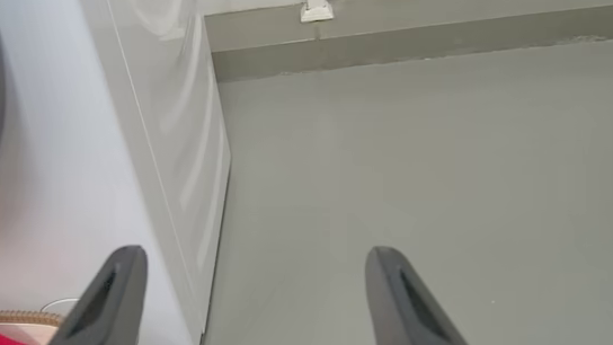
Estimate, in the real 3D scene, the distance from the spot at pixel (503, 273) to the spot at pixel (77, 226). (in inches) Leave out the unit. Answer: 21.4
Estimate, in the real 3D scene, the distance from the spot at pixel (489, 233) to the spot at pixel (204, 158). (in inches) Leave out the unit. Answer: 16.7
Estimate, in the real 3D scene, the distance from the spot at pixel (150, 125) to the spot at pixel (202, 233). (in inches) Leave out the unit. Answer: 9.0
